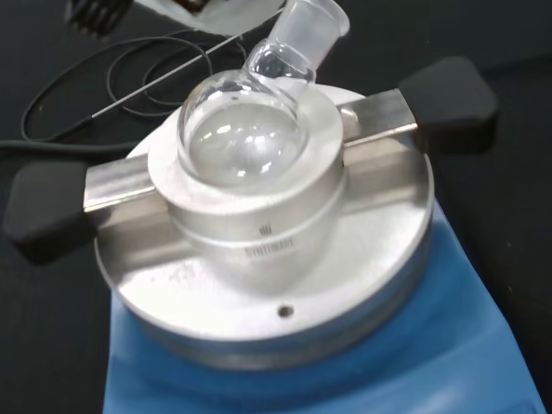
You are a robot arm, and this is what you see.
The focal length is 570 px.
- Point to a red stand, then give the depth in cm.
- I don't see the red stand anywhere in the frame.
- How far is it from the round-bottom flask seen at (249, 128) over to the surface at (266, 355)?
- 8.9 cm.
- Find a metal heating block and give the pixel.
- (263, 221)
